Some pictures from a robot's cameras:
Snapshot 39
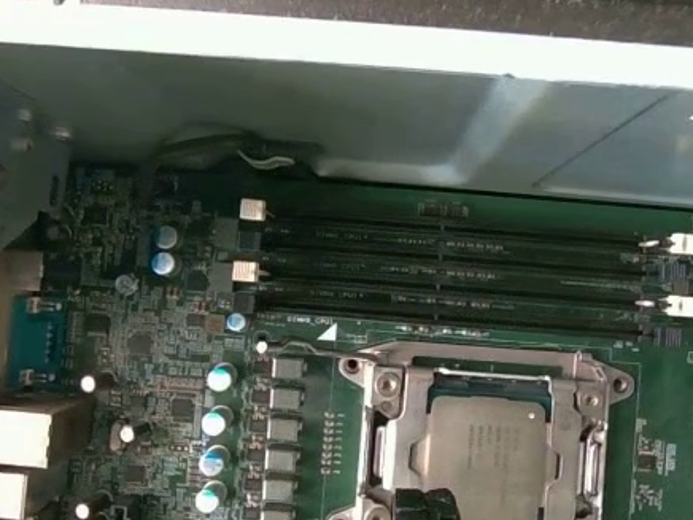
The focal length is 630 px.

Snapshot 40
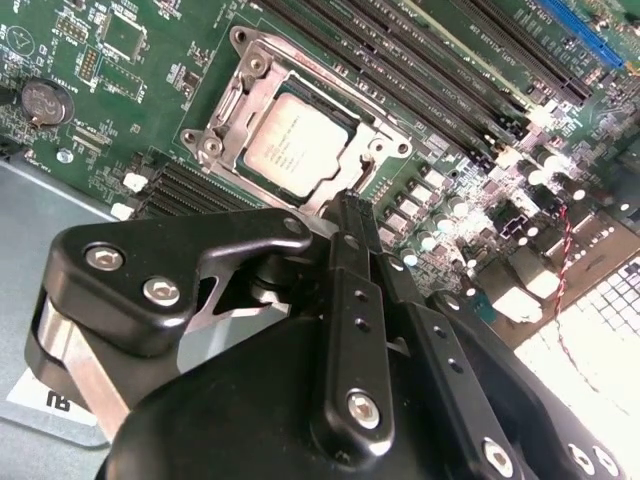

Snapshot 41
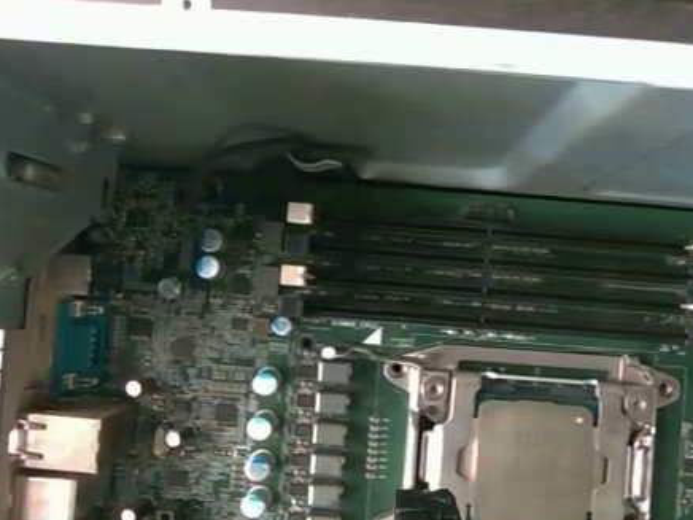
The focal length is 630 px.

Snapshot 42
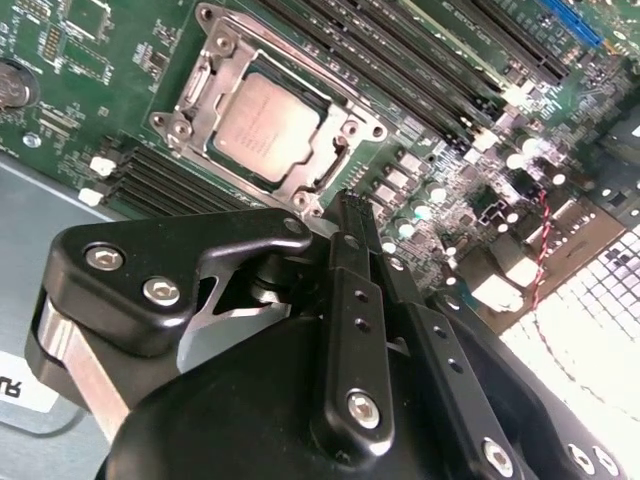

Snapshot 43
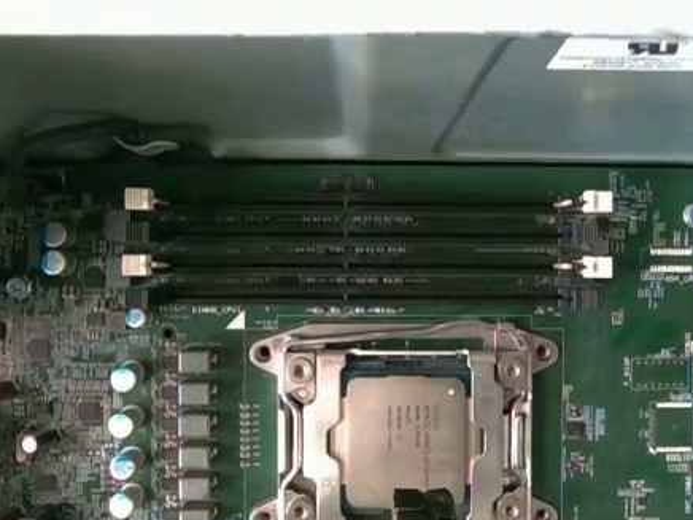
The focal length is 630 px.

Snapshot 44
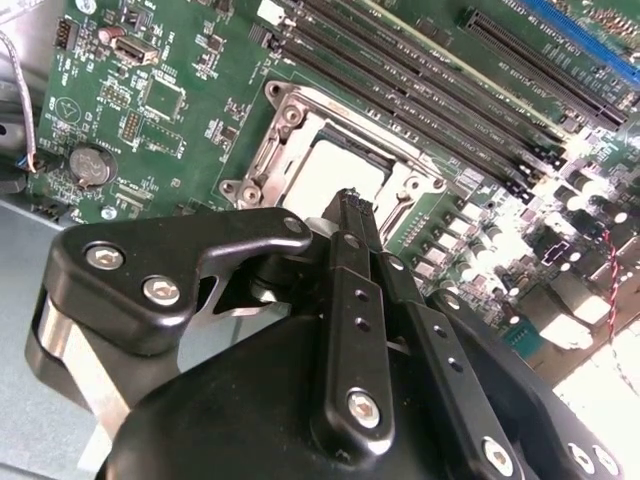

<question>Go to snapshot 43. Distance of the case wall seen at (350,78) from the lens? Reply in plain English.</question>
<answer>That's 13.0 centimeters.</answer>
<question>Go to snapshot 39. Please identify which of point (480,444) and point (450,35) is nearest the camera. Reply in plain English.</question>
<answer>Pretty sure it's point (450,35).</answer>
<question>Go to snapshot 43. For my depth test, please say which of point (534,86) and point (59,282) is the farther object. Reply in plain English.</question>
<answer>The farther one is point (59,282).</answer>
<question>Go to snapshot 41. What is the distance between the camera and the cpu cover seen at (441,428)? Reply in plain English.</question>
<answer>Approximately 20.9 centimeters.</answer>
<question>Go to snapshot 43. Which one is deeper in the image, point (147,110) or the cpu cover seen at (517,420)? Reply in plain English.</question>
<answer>The cpu cover seen at (517,420) is further.</answer>
